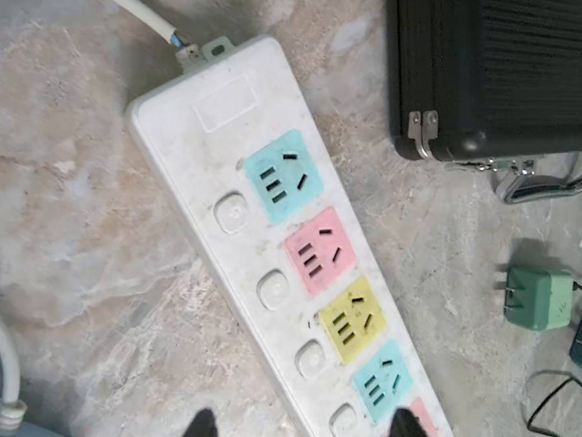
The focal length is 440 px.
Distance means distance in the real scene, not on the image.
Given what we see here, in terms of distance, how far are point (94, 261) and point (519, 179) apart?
0.943 ft

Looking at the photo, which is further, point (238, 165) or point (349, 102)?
point (349, 102)

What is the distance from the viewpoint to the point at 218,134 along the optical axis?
0.20 meters

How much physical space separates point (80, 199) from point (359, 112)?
0.16 meters

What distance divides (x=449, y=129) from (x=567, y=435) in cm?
31.8

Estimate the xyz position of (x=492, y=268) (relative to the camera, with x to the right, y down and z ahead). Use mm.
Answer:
(153, 34, 334)

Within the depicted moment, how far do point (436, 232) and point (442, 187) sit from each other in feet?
0.10

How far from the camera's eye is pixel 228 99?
20.0 cm

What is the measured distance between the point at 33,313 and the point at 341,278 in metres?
0.15

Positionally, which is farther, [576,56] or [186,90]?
[576,56]

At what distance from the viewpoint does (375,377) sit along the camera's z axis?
0.840 feet

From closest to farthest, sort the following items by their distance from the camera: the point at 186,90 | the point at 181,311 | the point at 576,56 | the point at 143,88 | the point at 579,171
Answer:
1. the point at 186,90
2. the point at 143,88
3. the point at 181,311
4. the point at 576,56
5. the point at 579,171

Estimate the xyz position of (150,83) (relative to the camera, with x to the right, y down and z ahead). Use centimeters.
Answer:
(-6.9, -6.2, 21.2)

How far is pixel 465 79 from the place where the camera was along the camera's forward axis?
223mm

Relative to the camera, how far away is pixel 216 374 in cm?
24.5

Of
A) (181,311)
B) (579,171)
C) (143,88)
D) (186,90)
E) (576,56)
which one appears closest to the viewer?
(186,90)

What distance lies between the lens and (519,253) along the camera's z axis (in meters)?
0.35

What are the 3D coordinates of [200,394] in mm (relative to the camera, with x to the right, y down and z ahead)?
(-47, 85, 242)

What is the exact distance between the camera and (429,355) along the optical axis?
314mm

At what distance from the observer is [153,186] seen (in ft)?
0.72

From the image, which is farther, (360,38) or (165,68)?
(360,38)

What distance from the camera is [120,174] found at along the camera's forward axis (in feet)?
0.69

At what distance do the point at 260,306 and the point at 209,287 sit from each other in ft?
0.11
